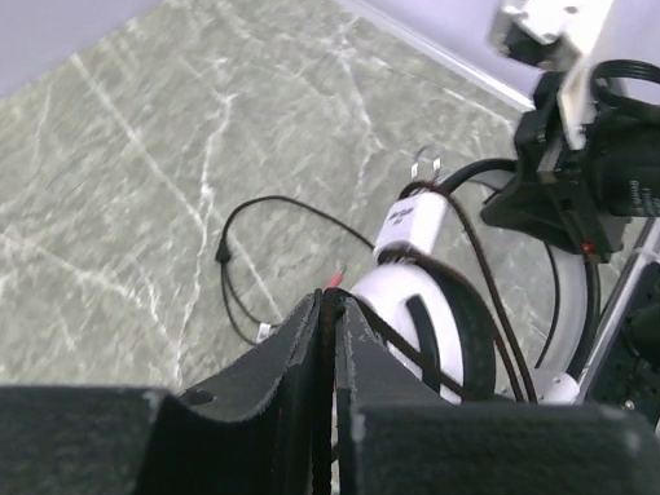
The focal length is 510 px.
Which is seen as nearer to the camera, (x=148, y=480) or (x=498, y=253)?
(x=148, y=480)

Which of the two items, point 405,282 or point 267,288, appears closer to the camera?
point 405,282

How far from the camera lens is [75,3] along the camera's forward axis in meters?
0.62

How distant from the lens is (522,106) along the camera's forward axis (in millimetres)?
686

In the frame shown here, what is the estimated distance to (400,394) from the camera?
78 millimetres

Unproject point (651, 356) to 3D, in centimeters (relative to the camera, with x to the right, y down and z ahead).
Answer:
(32.9, 11.1, 50.0)

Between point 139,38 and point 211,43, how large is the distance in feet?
0.31

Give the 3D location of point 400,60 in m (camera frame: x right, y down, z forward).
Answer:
(0.100, -0.263, 0.705)

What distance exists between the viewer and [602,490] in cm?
2.9

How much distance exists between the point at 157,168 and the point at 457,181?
409mm

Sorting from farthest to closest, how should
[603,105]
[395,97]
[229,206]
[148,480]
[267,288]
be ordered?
[395,97] > [229,206] > [267,288] > [603,105] > [148,480]

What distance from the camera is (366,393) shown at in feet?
0.26

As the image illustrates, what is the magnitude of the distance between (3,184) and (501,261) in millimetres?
555

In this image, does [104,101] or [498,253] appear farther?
[104,101]

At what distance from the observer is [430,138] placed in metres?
0.64

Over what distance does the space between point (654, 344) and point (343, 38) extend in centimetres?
54.7

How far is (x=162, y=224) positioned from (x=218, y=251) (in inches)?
2.75

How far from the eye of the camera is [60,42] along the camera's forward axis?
2.080 feet

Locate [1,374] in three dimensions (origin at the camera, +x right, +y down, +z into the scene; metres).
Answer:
(-0.297, 0.115, 0.467)

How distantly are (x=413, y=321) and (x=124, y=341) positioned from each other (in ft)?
1.15

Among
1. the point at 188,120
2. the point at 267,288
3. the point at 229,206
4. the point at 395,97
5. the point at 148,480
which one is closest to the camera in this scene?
the point at 148,480

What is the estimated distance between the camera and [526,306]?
1.781 ft

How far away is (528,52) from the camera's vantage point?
21.7 centimetres
